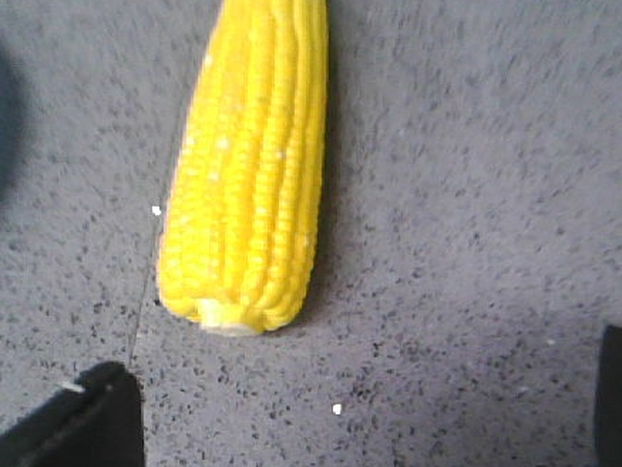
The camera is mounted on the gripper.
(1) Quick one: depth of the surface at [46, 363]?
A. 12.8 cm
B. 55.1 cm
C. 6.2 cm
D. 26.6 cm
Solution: D
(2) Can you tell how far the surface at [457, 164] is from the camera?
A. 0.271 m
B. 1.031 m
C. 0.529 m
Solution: A
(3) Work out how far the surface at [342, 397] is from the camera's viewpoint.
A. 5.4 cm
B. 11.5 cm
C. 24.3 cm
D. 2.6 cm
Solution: C
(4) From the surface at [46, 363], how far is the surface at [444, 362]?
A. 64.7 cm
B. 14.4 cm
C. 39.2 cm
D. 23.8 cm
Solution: B
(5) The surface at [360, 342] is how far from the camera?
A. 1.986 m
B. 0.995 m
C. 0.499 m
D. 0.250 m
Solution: D
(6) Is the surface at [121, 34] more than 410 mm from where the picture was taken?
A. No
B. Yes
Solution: A
